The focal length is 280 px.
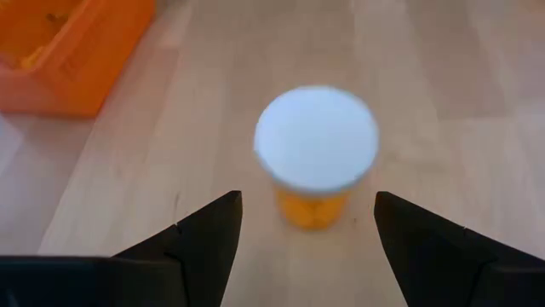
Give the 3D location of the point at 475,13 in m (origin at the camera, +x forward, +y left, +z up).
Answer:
(0.224, -0.165, 0.118)

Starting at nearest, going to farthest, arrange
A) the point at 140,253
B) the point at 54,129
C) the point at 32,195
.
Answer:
the point at 140,253 < the point at 32,195 < the point at 54,129

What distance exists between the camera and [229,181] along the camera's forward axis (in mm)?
166

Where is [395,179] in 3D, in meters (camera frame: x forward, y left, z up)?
(0.159, -0.070, -0.013)

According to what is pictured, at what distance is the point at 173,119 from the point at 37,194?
94 mm

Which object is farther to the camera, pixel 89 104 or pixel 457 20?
pixel 457 20

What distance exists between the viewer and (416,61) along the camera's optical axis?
20.3cm

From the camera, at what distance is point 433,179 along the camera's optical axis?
0.158 metres

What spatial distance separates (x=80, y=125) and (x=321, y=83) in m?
0.174

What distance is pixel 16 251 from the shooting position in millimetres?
153

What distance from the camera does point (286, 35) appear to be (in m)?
0.226

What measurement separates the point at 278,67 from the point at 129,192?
0.439 feet

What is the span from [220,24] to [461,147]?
0.680ft

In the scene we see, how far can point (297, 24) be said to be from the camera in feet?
0.759

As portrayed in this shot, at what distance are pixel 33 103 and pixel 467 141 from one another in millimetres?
277

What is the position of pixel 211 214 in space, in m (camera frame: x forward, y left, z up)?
(0.082, 0.019, -0.017)

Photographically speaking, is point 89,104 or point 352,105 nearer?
point 352,105

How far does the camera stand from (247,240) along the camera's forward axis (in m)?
0.148

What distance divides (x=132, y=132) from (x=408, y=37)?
218 mm

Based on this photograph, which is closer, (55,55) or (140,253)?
(140,253)

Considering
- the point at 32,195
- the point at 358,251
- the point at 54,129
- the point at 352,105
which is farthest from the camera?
the point at 54,129

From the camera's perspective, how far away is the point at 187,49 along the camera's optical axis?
0.738 feet

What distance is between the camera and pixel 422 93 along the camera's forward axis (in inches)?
7.40
